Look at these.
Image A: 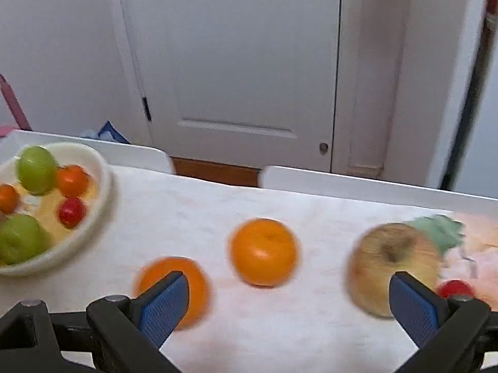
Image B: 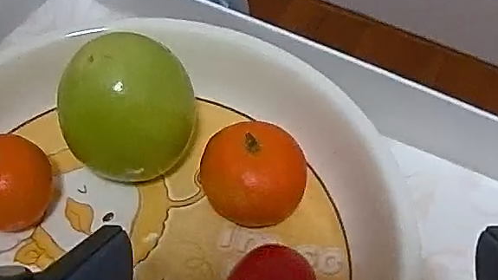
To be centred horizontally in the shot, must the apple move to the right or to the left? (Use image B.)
right
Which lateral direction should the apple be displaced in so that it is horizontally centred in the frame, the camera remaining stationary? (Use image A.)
right
